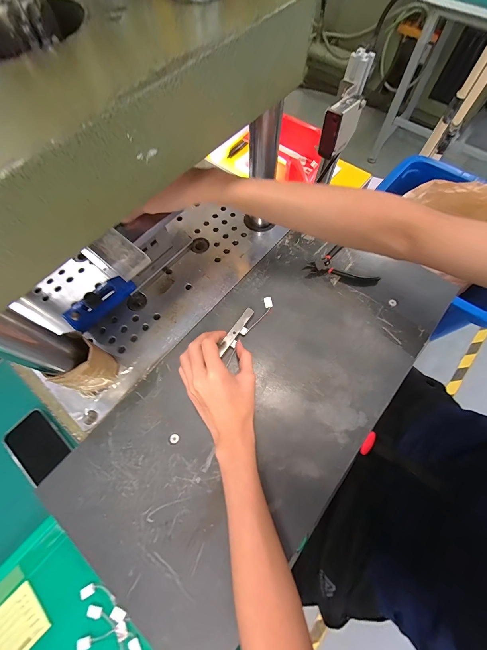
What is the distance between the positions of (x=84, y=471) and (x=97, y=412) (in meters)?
0.075

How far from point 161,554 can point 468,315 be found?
79.2cm

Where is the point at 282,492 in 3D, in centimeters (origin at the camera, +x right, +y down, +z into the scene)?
(5.2, 22.0, 35.3)

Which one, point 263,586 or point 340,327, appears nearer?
point 263,586

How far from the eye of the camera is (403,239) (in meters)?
0.317

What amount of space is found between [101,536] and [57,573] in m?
0.159

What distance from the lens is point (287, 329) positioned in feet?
1.440

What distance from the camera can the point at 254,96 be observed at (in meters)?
0.327

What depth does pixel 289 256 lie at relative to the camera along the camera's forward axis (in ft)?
1.620

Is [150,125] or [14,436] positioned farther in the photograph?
[14,436]

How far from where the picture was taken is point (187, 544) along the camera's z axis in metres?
0.331

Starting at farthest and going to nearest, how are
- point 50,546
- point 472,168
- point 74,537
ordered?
point 472,168 → point 50,546 → point 74,537

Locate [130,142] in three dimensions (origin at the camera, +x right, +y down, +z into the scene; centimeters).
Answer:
(-8.4, -13.5, 19.9)

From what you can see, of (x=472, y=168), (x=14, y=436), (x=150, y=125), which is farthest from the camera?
(x=472, y=168)

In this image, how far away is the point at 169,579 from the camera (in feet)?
1.042

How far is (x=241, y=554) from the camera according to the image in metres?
0.291

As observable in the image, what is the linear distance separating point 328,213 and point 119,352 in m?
0.364

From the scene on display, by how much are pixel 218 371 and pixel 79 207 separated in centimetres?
21.6

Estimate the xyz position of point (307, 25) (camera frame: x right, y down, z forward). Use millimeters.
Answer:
(63, -295, 264)

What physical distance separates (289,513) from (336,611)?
0.893 ft

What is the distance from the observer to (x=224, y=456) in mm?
332

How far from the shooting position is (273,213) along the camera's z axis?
35.8 centimetres
